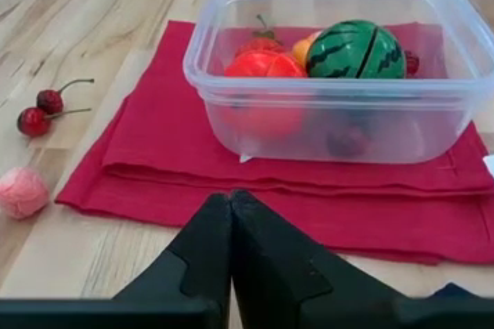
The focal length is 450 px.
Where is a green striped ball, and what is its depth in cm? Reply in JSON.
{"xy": [356, 49], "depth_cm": 26.9}
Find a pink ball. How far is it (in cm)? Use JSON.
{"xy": [21, 191], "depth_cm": 26.0}
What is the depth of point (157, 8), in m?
0.509
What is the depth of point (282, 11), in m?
0.364
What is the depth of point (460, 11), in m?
0.283
